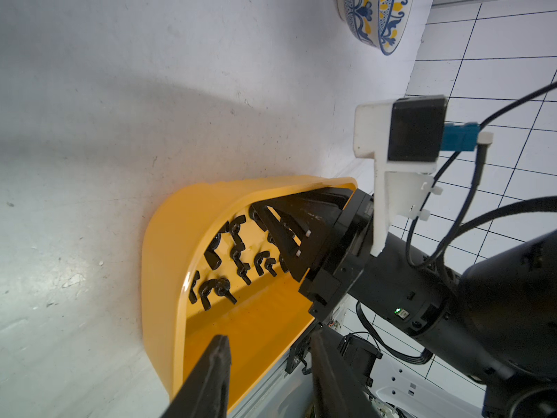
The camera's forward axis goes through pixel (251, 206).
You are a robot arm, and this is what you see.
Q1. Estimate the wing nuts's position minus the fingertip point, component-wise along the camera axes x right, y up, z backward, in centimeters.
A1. (-4.0, -1.8, -12.1)

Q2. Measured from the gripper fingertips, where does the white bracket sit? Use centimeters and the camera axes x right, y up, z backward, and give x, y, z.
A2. (6.6, 8.1, -4.1)

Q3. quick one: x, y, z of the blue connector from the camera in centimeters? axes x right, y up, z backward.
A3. (10.4, 3.5, -12.2)

